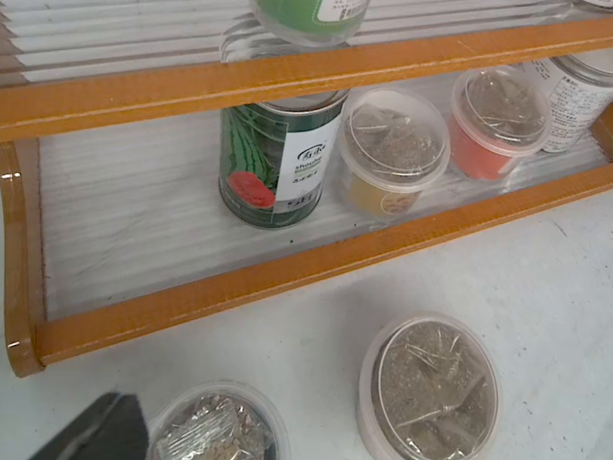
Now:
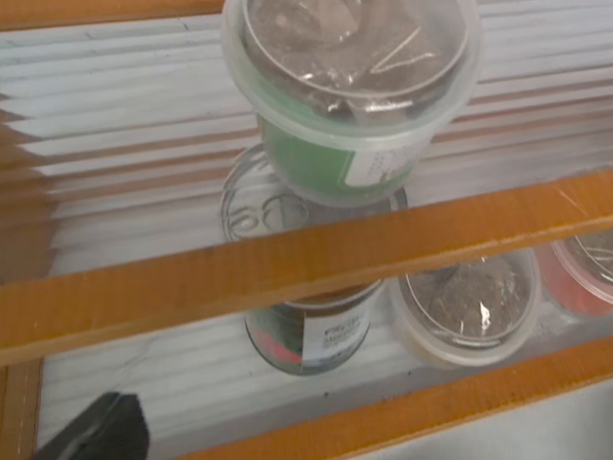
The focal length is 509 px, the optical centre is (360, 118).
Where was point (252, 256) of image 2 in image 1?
[256, 68]
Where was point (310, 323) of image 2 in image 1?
[289, 141]
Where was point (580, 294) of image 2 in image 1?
[478, 155]
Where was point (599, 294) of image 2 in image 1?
[492, 148]
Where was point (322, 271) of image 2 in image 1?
[305, 77]
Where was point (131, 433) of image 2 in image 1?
on the gripper
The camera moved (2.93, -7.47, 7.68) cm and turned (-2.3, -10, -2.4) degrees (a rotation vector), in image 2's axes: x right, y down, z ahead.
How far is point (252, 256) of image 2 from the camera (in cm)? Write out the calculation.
In image 1: (256, 68)
Lens distortion: small, but non-square pixels can throw off triangulation
Depth by eye ≈ 16.5 cm
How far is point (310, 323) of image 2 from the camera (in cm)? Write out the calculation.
In image 1: (289, 141)
Lens distortion: small, but non-square pixels can throw off triangulation
Depth by eye ≈ 20.1 cm
